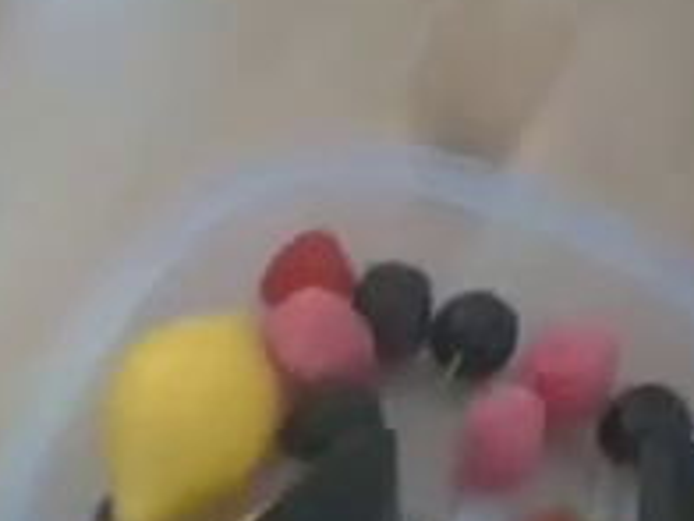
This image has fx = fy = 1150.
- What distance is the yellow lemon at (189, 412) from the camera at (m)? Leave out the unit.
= 0.280
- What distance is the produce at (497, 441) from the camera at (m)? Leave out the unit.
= 0.294
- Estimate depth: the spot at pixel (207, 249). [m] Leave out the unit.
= 0.335
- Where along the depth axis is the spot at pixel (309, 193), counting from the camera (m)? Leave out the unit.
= 0.338
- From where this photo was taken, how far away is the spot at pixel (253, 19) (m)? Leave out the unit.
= 0.427
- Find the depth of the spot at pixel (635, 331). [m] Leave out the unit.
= 0.307
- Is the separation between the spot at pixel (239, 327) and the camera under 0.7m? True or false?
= True
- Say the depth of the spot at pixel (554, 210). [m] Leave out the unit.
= 0.318
